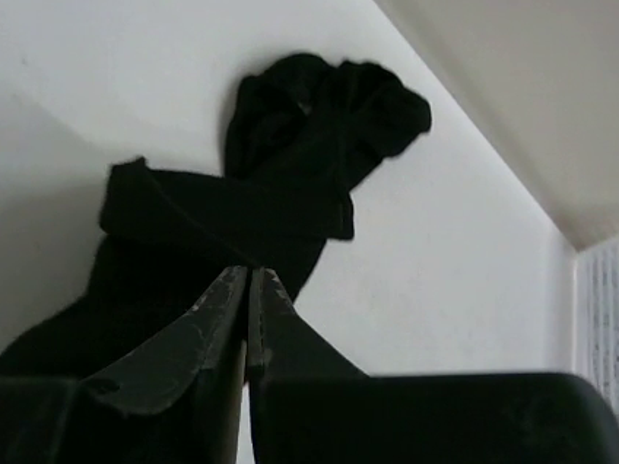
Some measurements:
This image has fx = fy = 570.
Give me the depth of the spot at pixel (318, 120).
18.8 in
How big is the depth gap between the spot at pixel (466, 31) and the spot at pixel (368, 327)?
6.4 in
Which one is farther, camera-wise: the spot at pixel (231, 172) or the spot at pixel (597, 151)?
the spot at pixel (597, 151)
